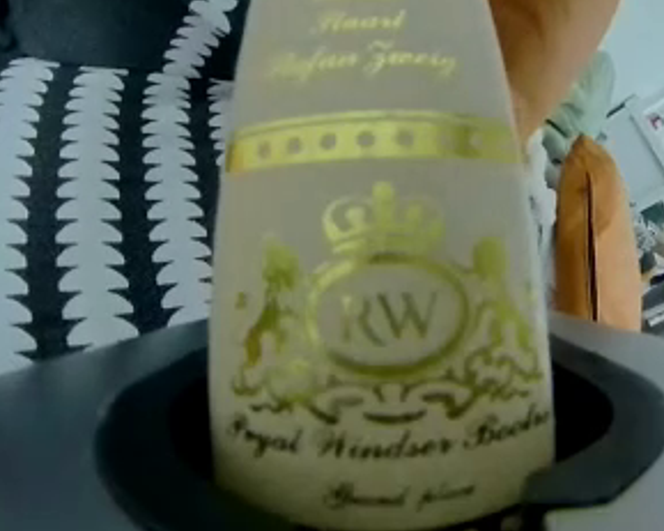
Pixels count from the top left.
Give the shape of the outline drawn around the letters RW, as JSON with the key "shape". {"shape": "oval"}
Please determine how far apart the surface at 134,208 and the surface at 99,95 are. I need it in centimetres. 11.5
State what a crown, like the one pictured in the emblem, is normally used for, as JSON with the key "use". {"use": "worn on the head as a symbol of royalty"}
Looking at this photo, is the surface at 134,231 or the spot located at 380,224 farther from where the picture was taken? surface at 134,231
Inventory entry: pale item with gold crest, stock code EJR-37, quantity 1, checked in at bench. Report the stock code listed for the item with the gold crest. The stock code listed is EJR-37.
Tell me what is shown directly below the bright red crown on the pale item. The crown is gold, not red, and directly below it is an oval with the letters RW.
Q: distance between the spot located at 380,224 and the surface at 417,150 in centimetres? 1.7
